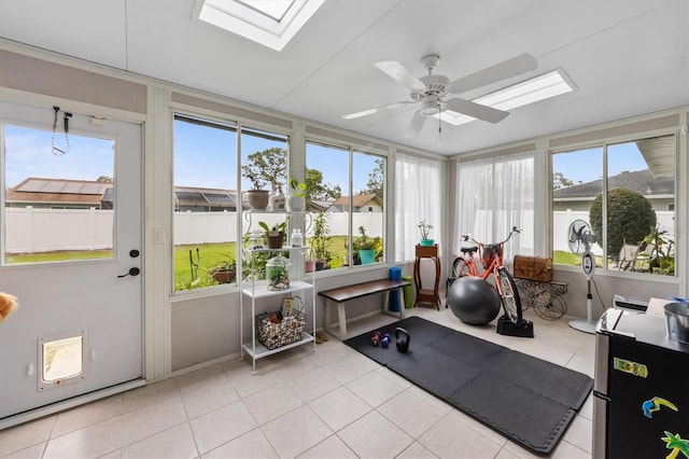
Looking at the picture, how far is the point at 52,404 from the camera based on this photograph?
2.05m

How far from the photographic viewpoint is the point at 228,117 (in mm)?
2803

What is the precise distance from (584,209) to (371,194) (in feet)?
9.22

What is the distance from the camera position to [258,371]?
260 cm

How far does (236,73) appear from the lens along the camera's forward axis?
2.31 meters

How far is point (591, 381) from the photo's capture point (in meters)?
2.39

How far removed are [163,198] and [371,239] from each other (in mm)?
2667

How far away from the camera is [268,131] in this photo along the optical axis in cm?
311

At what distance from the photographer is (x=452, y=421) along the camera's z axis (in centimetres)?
196

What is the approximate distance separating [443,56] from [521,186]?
2902mm

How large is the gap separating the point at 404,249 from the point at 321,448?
314 cm

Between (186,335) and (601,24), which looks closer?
(601,24)

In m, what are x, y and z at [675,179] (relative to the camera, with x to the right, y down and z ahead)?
(3.62, -0.55, 3.14)

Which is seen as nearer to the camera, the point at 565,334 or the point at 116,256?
the point at 116,256

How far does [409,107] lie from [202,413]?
10.5ft

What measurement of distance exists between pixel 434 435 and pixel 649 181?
3821 mm

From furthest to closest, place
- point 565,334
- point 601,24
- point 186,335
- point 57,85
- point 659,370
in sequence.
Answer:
point 565,334, point 186,335, point 57,85, point 601,24, point 659,370

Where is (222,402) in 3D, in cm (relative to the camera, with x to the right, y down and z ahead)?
(-92, 130, 216)

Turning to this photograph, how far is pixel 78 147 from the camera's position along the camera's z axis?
2.15 meters

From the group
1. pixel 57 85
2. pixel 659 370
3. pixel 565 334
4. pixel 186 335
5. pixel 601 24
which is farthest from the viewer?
pixel 565 334

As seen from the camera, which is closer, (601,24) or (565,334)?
(601,24)

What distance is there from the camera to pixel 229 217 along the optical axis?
2.88m

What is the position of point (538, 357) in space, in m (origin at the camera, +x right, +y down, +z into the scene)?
(1.92, 1.26, 2.83)
